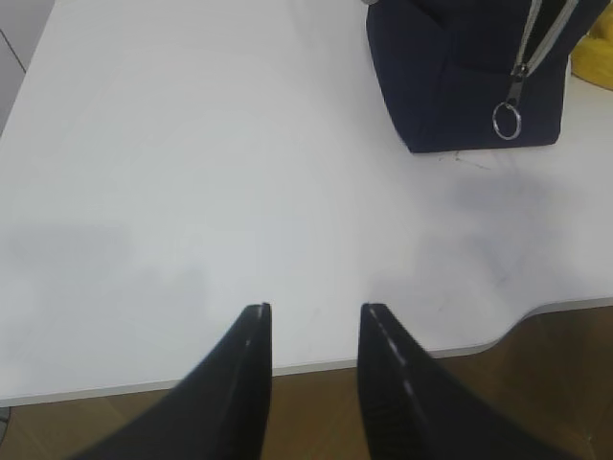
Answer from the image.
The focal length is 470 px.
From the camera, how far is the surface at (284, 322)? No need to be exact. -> The surface at (284, 322) lies at roughly 14 inches from the camera.
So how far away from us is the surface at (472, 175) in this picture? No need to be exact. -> The surface at (472, 175) appears at a camera distance of 17 inches.
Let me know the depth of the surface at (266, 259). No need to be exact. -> The distance between the lens and the surface at (266, 259) is 15 inches.
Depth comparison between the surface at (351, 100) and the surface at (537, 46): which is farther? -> Of the two, the surface at (351, 100) and the surface at (537, 46), the farther is the surface at (351, 100).
